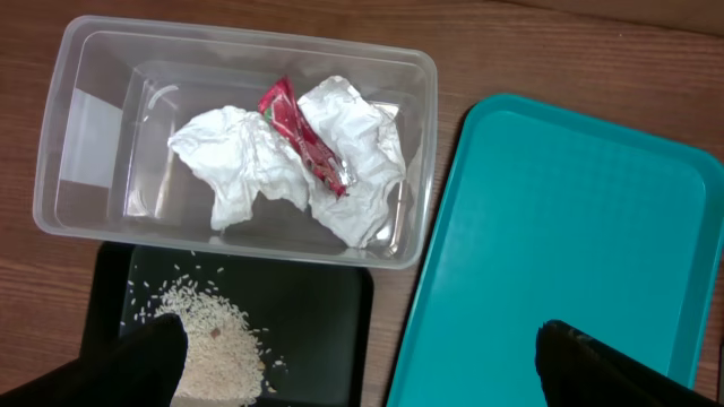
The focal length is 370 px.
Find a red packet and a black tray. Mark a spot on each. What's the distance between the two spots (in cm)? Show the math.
Red packet: pixel (279, 111), depth ~ 36.7 cm
Black tray: pixel (306, 300), depth ~ 39.3 cm
Difference in the image plane ~ 19.6 cm
Depth difference = 39.3 - 36.7 = 2.6 cm
Distance = sqrt(difference in the image plane**2 + depth difference**2) = sqrt(19.6**2 + 2.6**2) = 19.8 cm
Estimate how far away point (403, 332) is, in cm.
39.4
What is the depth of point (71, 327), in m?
0.386
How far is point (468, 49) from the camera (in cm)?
42.2
